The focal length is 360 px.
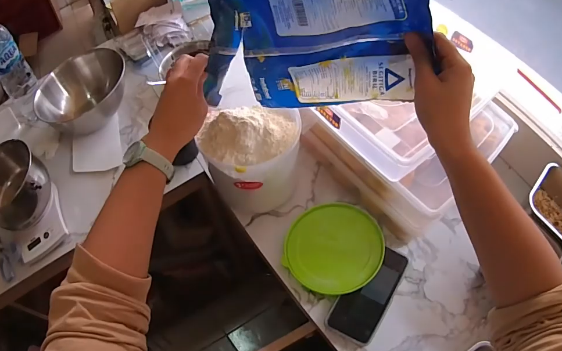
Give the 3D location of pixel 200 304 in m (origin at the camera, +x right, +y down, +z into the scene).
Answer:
(-0.303, 0.483, 1.248)

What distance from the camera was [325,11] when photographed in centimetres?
33.5

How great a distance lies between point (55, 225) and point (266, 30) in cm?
53.3

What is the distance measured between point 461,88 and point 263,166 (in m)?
0.291

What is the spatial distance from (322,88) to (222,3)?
0.164 m

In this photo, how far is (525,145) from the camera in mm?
622

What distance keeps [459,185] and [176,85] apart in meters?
0.326

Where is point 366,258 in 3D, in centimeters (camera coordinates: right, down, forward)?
(13.5, 13.4, 55.3)

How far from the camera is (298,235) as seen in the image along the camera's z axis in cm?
59.3

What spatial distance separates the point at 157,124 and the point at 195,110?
0.049 m

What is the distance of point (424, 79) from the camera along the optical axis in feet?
1.047

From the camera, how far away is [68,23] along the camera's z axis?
2.321 m

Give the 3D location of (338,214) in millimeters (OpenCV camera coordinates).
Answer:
(99, 68, 608)

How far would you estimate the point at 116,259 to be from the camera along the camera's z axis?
29.9cm

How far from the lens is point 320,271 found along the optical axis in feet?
1.805

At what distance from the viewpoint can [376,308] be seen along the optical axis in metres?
0.522

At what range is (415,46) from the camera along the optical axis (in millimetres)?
323
